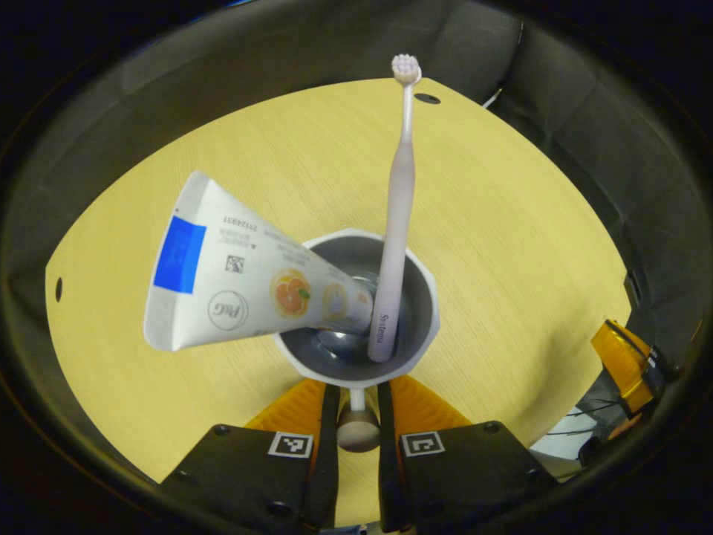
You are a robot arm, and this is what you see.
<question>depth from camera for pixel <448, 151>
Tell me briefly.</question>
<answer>Pixel <448, 151> sits about 26.6 cm away.</answer>
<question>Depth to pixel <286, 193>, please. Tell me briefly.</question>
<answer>Somewhere near 23.0 cm.</answer>
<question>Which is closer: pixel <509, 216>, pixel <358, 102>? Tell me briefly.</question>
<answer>Pixel <509, 216>, by the look of it.</answer>
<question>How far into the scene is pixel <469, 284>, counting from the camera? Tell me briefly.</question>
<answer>The depth is 21.4 cm.</answer>
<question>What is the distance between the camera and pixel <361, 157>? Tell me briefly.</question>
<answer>Approximately 25.3 cm.</answer>
